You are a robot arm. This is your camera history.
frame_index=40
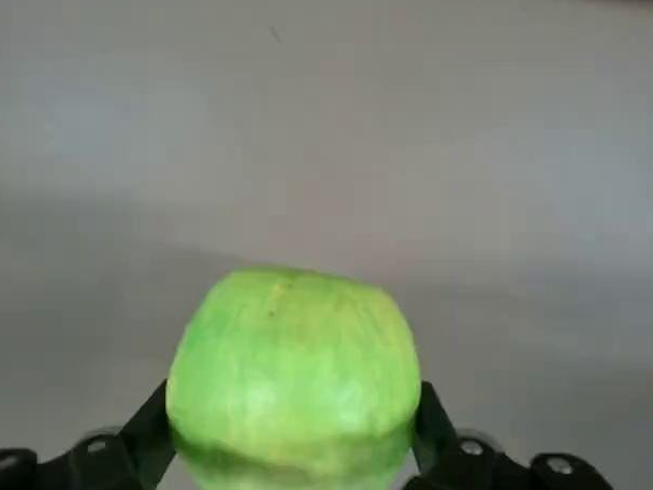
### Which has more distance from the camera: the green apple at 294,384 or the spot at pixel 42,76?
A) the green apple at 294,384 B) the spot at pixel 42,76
B) the spot at pixel 42,76

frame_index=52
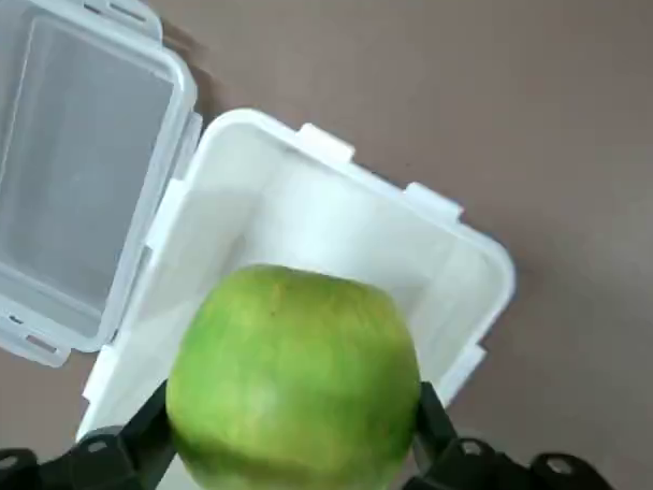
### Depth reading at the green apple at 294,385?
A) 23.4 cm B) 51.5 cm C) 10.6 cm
C) 10.6 cm

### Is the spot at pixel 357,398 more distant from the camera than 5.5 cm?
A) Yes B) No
A) Yes

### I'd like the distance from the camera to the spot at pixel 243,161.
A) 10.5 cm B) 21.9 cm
B) 21.9 cm

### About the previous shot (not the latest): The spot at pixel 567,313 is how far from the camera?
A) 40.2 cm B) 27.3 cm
B) 27.3 cm

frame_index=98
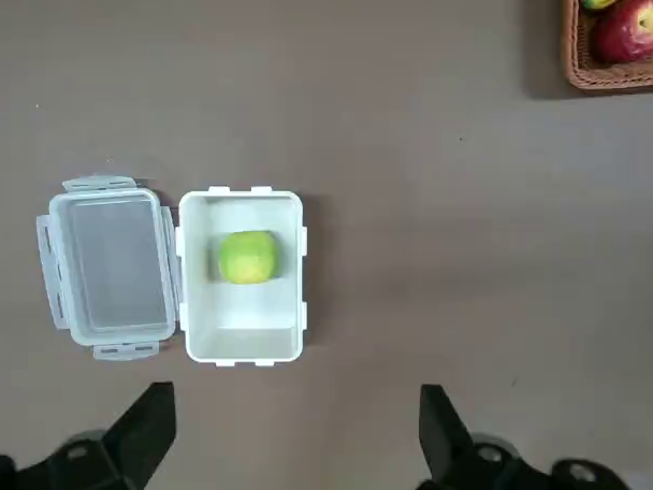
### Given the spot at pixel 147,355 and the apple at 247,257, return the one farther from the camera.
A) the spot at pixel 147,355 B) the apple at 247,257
A) the spot at pixel 147,355

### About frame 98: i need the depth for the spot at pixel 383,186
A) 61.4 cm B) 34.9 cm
A) 61.4 cm

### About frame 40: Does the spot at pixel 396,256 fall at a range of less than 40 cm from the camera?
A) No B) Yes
B) Yes

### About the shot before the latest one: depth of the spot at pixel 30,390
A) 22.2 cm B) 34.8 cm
B) 34.8 cm

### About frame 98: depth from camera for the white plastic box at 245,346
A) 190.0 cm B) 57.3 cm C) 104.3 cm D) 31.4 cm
B) 57.3 cm

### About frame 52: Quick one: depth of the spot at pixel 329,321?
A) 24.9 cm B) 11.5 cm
B) 11.5 cm

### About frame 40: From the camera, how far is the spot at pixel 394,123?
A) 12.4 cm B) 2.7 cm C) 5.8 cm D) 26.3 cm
D) 26.3 cm

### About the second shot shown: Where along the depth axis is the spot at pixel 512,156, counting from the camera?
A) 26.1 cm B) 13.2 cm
A) 26.1 cm

